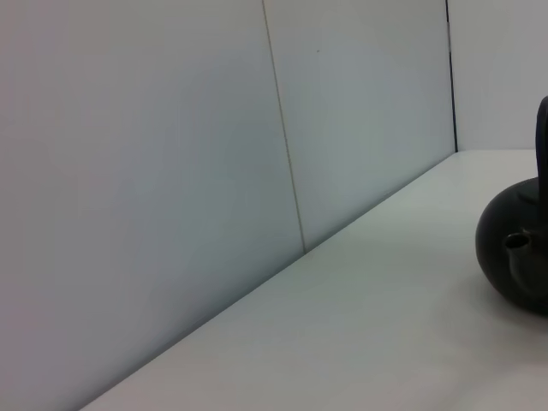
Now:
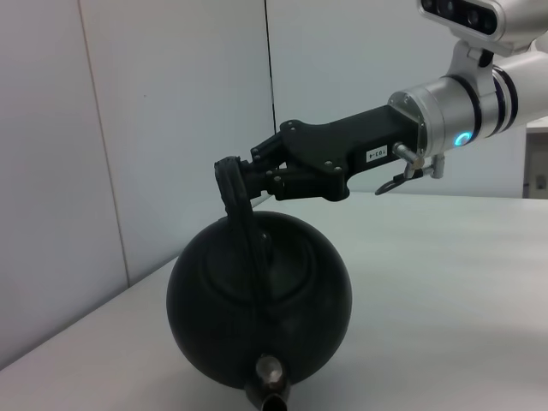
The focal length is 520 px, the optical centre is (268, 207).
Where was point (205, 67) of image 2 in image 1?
[378, 15]
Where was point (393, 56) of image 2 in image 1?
out of view
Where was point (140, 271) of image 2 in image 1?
[316, 238]
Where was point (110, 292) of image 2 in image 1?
[288, 258]
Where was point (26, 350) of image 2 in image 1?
[215, 313]
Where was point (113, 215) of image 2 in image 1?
[289, 179]
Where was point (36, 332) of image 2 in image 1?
[223, 295]
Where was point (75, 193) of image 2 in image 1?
[255, 157]
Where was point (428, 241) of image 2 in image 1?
out of view
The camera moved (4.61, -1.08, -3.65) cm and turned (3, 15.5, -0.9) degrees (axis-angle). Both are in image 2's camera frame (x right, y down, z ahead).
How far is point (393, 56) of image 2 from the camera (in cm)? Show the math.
In image 1: out of view, so can't triangulate
Depth by eye ≈ 80.0 cm
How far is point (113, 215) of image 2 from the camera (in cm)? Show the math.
In image 1: (289, 179)
Lens distortion: small
Without the rotation = (289, 179) rotated by (-3, -15.5, 0.9) degrees = (146, 205)
Disparity in x = 146 - 113 = 33 px
Pixels from centre = 146 - 268 = -122 px
Depth = (focal length · move right - pixels from centre · move ahead) / disparity = (520 · 4.61 - (-122) · (-3.65)) / 33 = (2397.2 - 445.3) / 33 = 1951.9 / 33 = 59.1 cm
